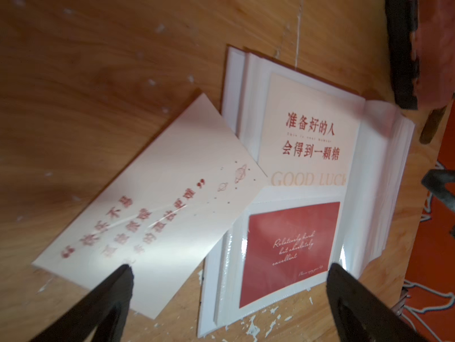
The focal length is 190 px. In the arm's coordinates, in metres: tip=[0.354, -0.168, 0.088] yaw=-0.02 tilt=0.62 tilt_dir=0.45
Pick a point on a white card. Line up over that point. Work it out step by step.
White card: at (162, 214)
Going straight down, the gripper lands at: (183, 219)
Error right in the image ≈ -0.015 m
Error up in the image ≈ 0.008 m
Image right, in the arm's axes = (cos(yaw), sin(yaw)) = (cos(-0.02), sin(-0.02)) = (1.000, -0.020)
Image up, in the arm's axes = (-sin(yaw), cos(yaw)) = (0.020, 1.000)
Move = error right * image right + error up * image up = -0.015 * (1.000, -0.020) + 0.008 * (0.020, 1.000) = (-0.015, 0.008) m
Target = tip + move = (0.354, -0.168) + (-0.015, 0.008) = (0.339, -0.160) m
Length of the move = sqrt((-0.015)^2 + 0.008^2) = 0.017 m
Lined up before the move (within 0.02 m)? 0.017 < 0.02, so yes
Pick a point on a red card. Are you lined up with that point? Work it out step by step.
Red card: at (291, 235)
Going straight down, the gripper lands at: (183, 219)
Error right in the image ≈ 0.120 m
Error up in the image ≈ -0.048 m
Image right, in the arm's axes = (cos(yaw), sin(yaw)) = (cos(-0.02), sin(-0.02)) = (1.000, -0.020)
Image up, in the arm's axes = (-sin(yaw), cos(yaw)) = (0.020, 1.000)
Move = error right * image right + error up * image up = 0.120 * (1.000, -0.020) + (-0.048) * (0.020, 1.000) = (0.119, -0.050) m
Target = tip + move = (0.354, -0.168) + (0.119, -0.050) = (0.473, -0.218) m
Length of the move = sqrt(0.119^2 + (-0.050)^2) = 0.129 m
Lined up (within 0.02 m)? 0.129 >= 0.02, so no
